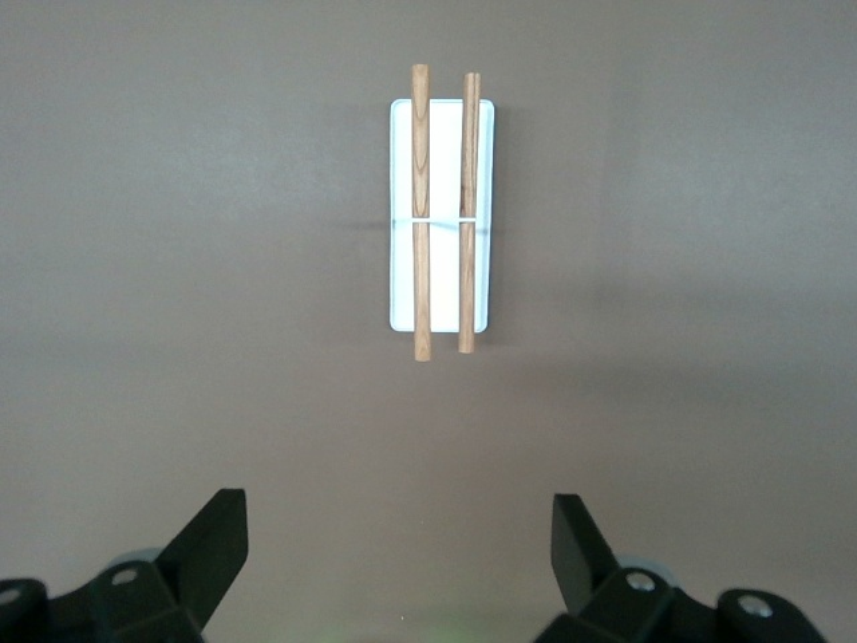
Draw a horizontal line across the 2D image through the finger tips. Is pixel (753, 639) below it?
Yes.
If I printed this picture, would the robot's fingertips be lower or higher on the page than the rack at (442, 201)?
The robot's fingertips are lower in the picture.
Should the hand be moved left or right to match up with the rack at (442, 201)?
Right, no doubt.
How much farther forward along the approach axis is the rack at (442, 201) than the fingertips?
The rack at (442, 201): 14.9 in.
